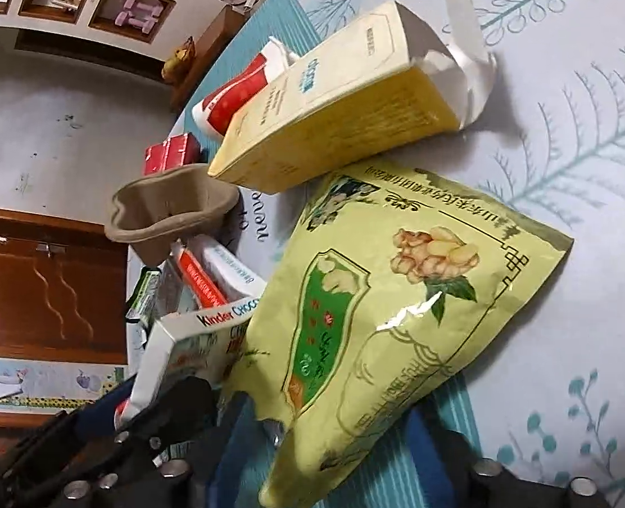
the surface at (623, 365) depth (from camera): 6.1 cm
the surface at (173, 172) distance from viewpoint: 25.9 cm
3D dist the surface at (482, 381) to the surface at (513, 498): 4.3 cm
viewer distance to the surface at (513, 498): 5.3 cm
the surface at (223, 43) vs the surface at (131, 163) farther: The surface at (131, 163)
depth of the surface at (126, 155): 234.9 cm
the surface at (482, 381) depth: 9.2 cm
